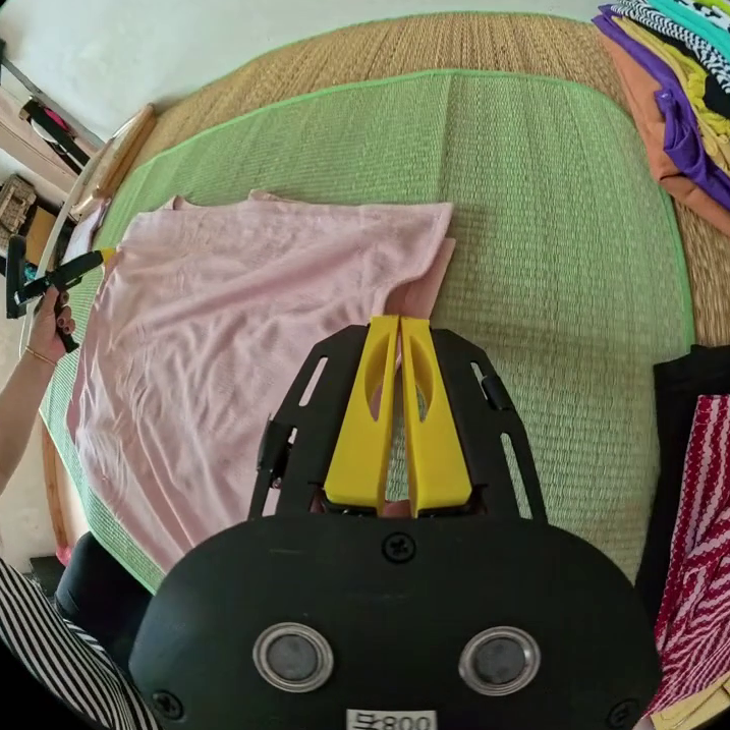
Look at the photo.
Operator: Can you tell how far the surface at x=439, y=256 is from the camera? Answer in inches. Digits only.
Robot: 7.2
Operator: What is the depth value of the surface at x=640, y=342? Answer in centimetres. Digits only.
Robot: 13.0
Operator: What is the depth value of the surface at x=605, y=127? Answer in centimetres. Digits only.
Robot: 14.1
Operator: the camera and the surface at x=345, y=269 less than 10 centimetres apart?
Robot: nope
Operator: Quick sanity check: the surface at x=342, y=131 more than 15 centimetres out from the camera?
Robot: yep
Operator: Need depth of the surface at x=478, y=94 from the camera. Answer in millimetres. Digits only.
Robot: 193
